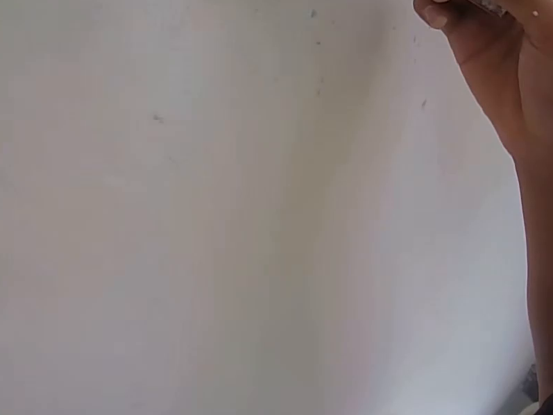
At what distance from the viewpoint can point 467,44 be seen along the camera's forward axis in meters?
0.203

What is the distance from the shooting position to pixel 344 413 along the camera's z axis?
1.329ft

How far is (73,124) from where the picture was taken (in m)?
0.156

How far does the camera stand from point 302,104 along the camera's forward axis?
0.213 m

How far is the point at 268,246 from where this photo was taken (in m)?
0.240

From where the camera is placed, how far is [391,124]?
0.845ft

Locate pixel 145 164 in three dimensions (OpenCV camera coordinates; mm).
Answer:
(-57, -19, 180)

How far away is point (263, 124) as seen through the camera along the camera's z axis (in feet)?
0.672

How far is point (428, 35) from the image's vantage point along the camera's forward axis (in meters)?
0.240

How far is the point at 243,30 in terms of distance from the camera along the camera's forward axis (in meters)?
0.177
